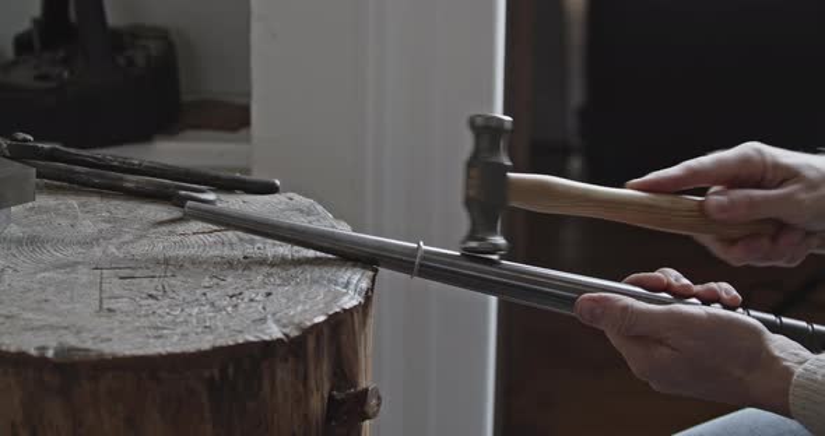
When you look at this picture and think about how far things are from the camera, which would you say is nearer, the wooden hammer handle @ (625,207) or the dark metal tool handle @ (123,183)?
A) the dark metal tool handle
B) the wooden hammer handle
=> B)
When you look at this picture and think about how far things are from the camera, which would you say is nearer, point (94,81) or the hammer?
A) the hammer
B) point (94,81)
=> A)
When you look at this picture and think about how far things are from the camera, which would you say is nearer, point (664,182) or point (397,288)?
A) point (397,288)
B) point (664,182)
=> B)
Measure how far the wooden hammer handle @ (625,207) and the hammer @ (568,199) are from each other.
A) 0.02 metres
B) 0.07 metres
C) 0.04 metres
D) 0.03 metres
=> C)
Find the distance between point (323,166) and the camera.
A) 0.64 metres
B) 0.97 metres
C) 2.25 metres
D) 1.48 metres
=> D)
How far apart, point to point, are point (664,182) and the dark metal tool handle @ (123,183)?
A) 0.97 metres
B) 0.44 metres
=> B)
